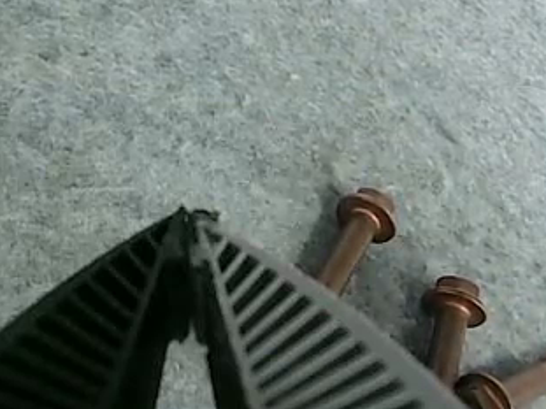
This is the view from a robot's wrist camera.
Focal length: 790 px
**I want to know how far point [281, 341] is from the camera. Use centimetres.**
Point [281, 341] sits about 10 cm away.

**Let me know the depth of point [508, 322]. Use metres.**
I'd estimate 0.29 m.

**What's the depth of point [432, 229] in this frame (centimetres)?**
It's roughly 29 cm from the lens.

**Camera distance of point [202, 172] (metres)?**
0.25 m from the camera.

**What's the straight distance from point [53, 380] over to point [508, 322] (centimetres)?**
I get 22 cm.

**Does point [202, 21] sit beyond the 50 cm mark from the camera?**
No

